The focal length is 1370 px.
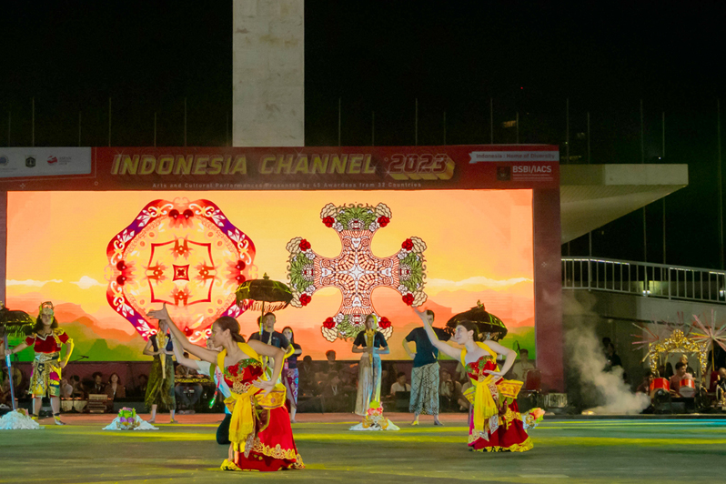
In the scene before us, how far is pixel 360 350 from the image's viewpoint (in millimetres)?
23201

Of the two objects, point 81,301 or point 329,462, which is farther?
point 81,301

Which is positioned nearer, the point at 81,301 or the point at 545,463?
the point at 545,463

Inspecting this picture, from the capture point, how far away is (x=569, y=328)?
27995mm

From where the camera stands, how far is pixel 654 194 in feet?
88.5

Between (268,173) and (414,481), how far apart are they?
46.5 feet

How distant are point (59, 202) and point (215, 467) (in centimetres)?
1325

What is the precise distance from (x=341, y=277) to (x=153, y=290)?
3325 mm

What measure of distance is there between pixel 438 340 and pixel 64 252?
1213 cm

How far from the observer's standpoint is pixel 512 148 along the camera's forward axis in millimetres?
24285

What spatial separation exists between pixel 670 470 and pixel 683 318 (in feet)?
57.1

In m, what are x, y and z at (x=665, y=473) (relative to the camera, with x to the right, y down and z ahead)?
(2.40, 1.83, 11.22)

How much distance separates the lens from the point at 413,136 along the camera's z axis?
3145cm

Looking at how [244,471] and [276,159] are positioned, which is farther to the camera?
[276,159]

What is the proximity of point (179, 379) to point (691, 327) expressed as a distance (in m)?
11.1

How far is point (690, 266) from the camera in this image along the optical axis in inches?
1466

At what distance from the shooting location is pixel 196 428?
18.4 meters

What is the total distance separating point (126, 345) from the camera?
24023 mm

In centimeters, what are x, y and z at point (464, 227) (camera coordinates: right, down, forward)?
(179, -26, 2447)

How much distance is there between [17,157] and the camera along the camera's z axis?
2390 centimetres

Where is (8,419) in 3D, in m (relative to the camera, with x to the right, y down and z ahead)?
(-4.67, 2.35, 17.96)
